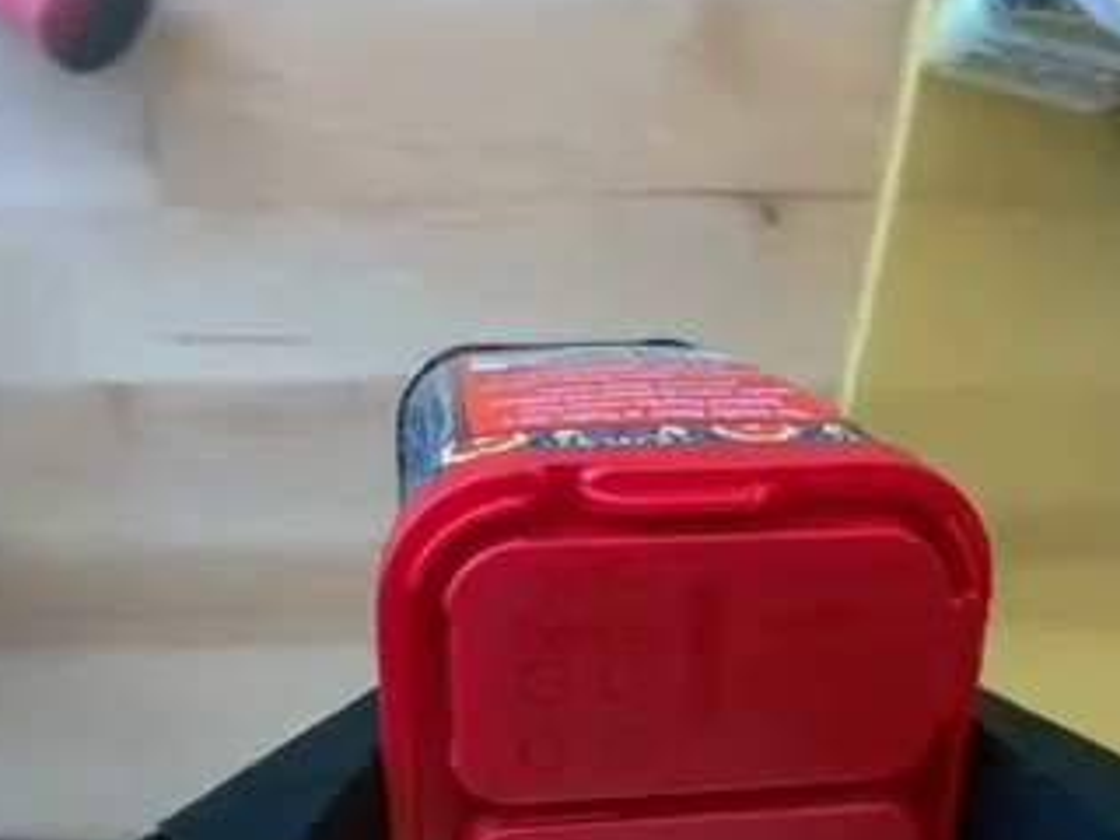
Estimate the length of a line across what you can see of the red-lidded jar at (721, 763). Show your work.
Physical span ≈ 4.5 cm
Endpoints: (379, 763), (964, 763)
Span in pixels = 964 - 379 = 585 px
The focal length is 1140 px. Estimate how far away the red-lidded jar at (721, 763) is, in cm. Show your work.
Distance from the camera = focal length × physical span / span in pixels = 1140 × 4.5 / 585 = 8.8 cm
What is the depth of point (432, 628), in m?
0.081
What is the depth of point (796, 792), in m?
0.088
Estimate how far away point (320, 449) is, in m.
0.306
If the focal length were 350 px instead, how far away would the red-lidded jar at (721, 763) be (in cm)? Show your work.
Distance from the camera = focal length × physical span / span in pixels = 350 × 4.5 / 585 = 2.7 cm
